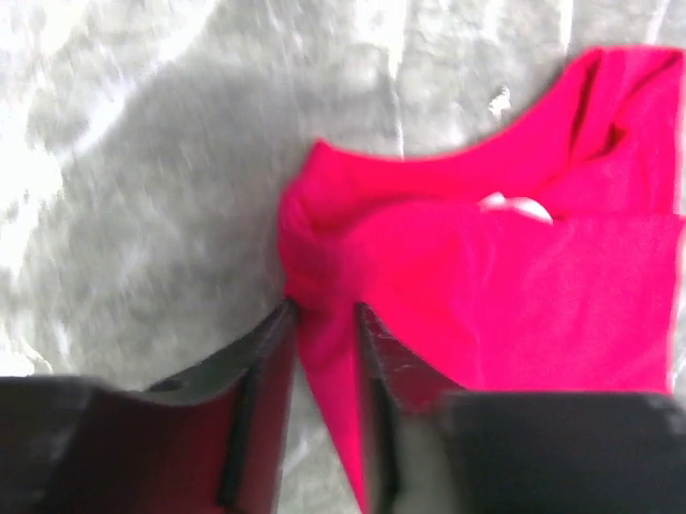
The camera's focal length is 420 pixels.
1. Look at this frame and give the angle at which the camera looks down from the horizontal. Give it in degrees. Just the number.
59
